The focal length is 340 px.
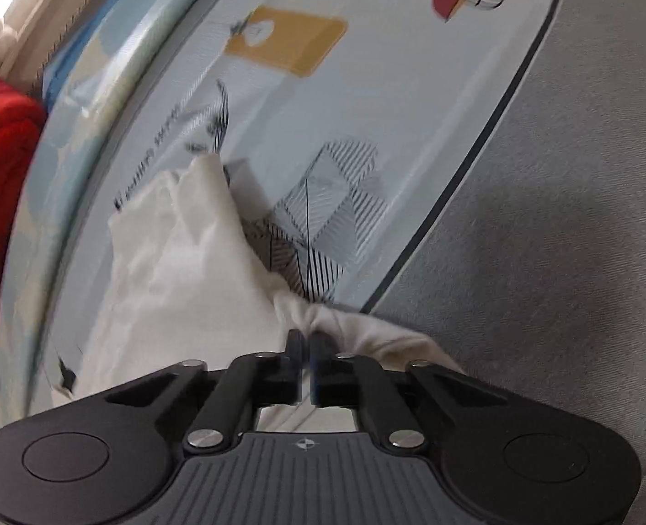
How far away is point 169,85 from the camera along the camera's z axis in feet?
0.940

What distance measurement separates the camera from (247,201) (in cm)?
22.0

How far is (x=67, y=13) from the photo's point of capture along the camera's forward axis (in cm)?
56.6

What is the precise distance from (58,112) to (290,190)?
20.19 inches

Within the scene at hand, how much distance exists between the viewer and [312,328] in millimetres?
148

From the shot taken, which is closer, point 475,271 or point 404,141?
point 475,271

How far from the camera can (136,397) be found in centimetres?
7.1

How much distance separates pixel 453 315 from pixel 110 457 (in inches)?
5.93

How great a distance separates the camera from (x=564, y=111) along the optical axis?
0.454 ft

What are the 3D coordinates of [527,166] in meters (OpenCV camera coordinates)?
(0.104, -0.048, 0.147)

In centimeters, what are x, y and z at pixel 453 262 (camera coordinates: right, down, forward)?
(6.4, 0.0, 16.1)

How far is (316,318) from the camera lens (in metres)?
0.151

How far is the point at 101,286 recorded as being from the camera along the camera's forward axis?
0.958ft

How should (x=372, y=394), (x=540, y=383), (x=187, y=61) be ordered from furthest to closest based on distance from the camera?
(x=187, y=61), (x=540, y=383), (x=372, y=394)

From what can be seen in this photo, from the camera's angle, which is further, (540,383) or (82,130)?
(82,130)

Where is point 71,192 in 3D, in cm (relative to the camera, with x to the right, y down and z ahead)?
(-31.4, -8.8, 33.9)

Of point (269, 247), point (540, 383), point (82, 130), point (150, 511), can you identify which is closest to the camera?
point (150, 511)

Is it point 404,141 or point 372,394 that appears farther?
point 404,141

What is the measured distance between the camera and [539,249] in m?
0.142

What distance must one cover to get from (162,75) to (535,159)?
1.145 feet

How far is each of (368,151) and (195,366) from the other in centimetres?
14.9

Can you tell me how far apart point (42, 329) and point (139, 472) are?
500 millimetres

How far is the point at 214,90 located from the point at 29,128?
18.34 inches
